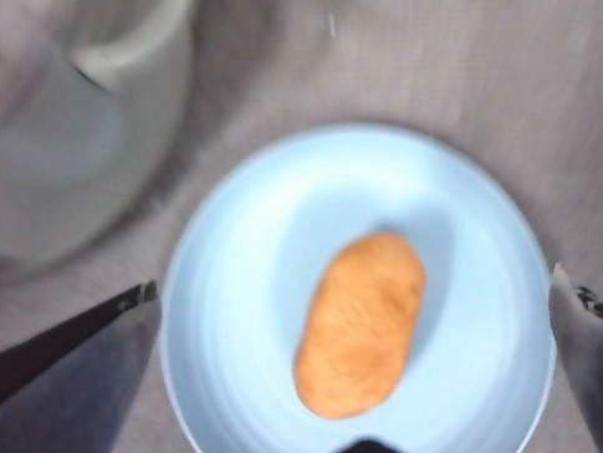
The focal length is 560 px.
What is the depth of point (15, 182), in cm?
22.0
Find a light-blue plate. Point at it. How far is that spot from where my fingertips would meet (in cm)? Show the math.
Where the fingertips would meet: at (358, 295), depth ≈ 13.4 cm
Light-blue plate: at (239, 278), depth ≈ 30.7 cm
Forward = object depth − fingertip depth = 30.7 − 13.4 = 17.3 cm
Right of the fingertips ≈ -6.6 cm
Down from the fingertips ≈ 2.4 cm
Straight-line distance = √(forward² + right² + down²) = √(17.3² + (-6.6)² + 2.4²) = 18.7 cm
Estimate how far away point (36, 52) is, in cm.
19.9
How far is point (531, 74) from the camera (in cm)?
33.5
